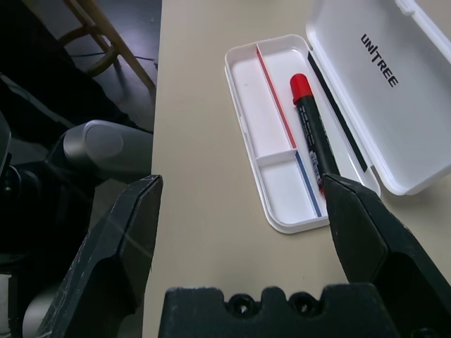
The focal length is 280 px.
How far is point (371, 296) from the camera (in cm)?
6.0
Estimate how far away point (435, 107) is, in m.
0.161
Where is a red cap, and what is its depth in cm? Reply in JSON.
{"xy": [299, 84], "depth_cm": 25.7}
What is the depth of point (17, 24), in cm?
72.7
